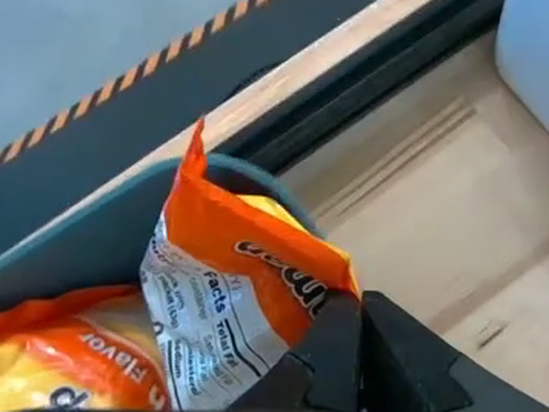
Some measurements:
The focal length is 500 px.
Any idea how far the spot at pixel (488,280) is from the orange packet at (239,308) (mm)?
About 118 mm
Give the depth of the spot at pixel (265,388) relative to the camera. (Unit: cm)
About 6.3 cm
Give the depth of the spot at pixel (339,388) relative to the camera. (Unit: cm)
About 6.2 cm
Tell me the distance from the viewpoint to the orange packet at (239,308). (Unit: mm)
About 122 mm
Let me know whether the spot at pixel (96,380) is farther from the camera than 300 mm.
No
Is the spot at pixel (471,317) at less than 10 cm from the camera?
No
